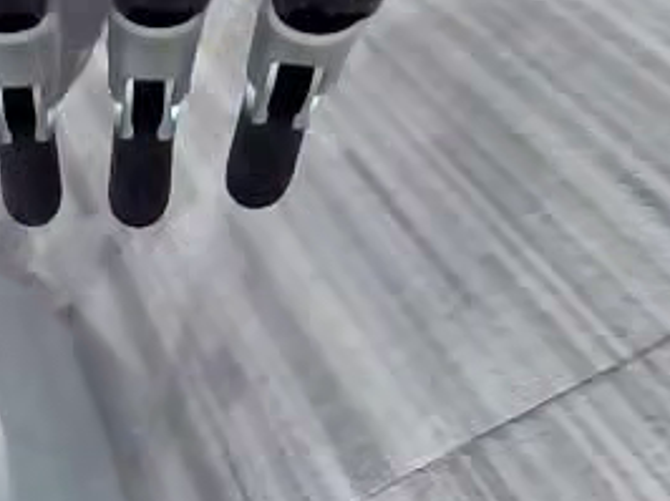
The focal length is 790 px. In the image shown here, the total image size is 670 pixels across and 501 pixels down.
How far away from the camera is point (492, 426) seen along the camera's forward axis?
53.8 cm

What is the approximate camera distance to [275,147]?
0.534 feet

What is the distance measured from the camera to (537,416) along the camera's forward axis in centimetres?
53.3

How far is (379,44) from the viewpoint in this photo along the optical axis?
768mm

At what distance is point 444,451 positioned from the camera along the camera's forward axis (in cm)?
53.9

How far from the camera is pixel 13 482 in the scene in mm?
470

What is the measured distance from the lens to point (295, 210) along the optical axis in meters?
0.706
